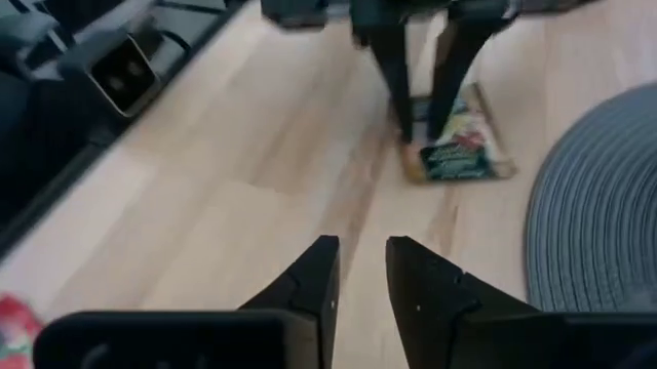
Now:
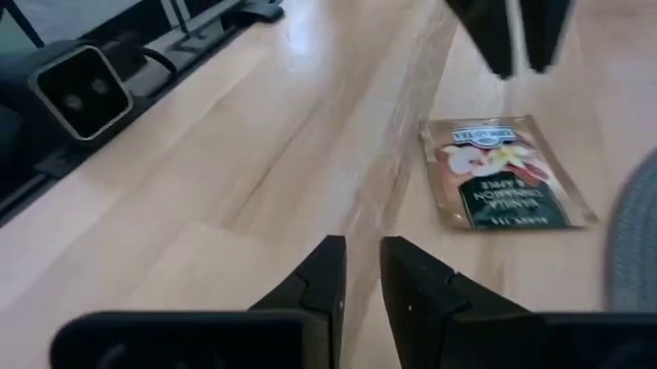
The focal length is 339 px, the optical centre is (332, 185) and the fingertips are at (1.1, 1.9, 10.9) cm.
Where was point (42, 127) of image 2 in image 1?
[92, 105]
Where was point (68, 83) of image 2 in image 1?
[110, 67]
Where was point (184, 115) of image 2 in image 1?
[200, 90]
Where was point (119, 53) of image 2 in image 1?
[144, 36]
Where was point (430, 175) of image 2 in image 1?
[399, 143]
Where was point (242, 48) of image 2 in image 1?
[245, 26]
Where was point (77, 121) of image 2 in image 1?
[119, 99]
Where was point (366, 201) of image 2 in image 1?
[358, 159]
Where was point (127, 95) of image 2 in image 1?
[155, 75]
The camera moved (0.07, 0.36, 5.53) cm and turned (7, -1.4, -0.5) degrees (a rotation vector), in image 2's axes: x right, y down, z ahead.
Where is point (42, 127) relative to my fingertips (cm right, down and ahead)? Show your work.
In image 1: (92, 105)
Lens distortion: small
Without the rotation = (92, 105) rotated by (-7, 1.4, 0.5) degrees = (110, 147)
Parallax in x = 110 - 42 = 68 px
Pixels from centre = 110 - 332 = -222 px
Depth = (focal length * move right - pixels from centre * move ahead) / parallax = (339 * 0.07 - (-222) * 5.53) / 68 = (23.73 - (-1227.66)) / 68 = 1251.39 / 68 = 18.4 cm
Right of the camera ~ -16.0 cm
Down from the camera ~ -3.2 cm
From the fingertips = (right, down, depth) - fingertips = (-16.0, -3.2, 18.4) - (1.1, 1.9, 10.9) = (-17.1, -5.1, 7.5) cm
Would closing now pinch that exact spot? no
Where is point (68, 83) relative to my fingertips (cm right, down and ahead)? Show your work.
In image 1: (110, 67)
Lens distortion: small
Without the rotation = (110, 67) rotated by (-7, 1.4, 0.5) degrees = (130, 111)
Parallax in x = 130 - 68 = 62 px
Pixels from centre = 130 - 332 = -202 px
Depth = (focal length * move right - pixels from centre * move ahead) / parallax = (339 * 0.07 - (-202) * 5.53) / 62 = (23.73 - (-1117.06)) / 62 = 1140.79 / 62 = 18.4 cm
Right of the camera ~ -14.6 cm
Down from the camera ~ -5.6 cm
From the fingertips = (right, down, depth) - fingertips = (-14.6, -5.6, 18.4) - (1.1, 1.9, 10.9) = (-15.7, -7.5, 7.5) cm
Would closing now pinch that exact spot? no
